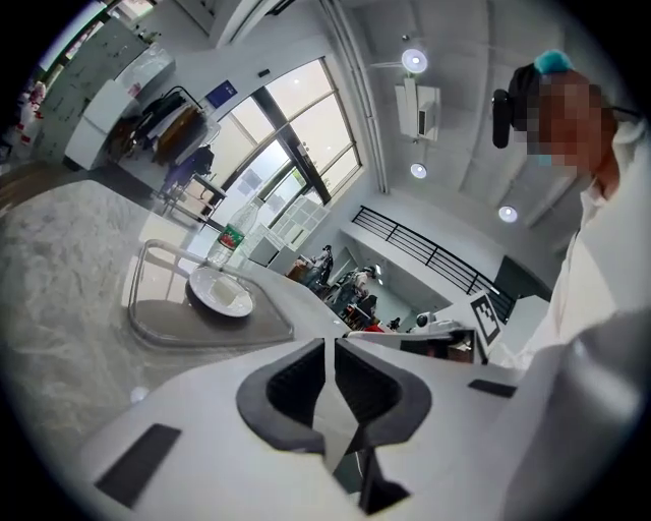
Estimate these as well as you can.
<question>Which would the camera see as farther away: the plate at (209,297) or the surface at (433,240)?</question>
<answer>the surface at (433,240)</answer>
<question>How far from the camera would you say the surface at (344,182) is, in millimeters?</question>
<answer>4799 millimeters</answer>
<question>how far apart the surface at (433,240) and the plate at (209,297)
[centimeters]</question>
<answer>555.4 centimeters</answer>
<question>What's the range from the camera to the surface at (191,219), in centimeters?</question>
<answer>229.1 centimeters</answer>
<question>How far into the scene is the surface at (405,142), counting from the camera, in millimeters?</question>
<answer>3987 millimeters</answer>
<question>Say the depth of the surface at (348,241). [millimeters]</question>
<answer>6374 millimeters</answer>
